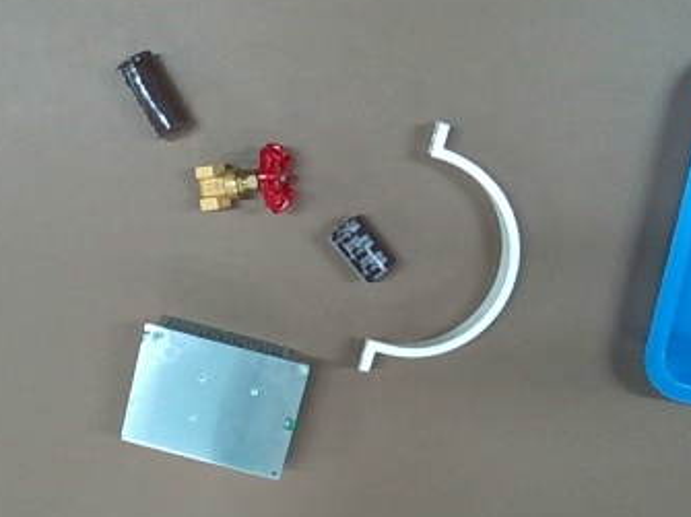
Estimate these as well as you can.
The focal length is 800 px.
What's the distance to the spot at pixel column 574, row 91 from the camera position? Report lengths in millimeters. A rough figure will do.
approximately 620 mm
What's the distance to the spot at pixel column 236, row 13 from the camera position? Report lengths in millimeters. A rough figure will do.
approximately 599 mm
What's the distance to the spot at pixel column 407, row 309 from the camera position? Report lengths in millimeters. A rough figure will do.
approximately 641 mm
What's the distance to the spot at pixel column 184, row 445 from the camera position? Report lengths in millimeters. A rough figure will do.
approximately 612 mm
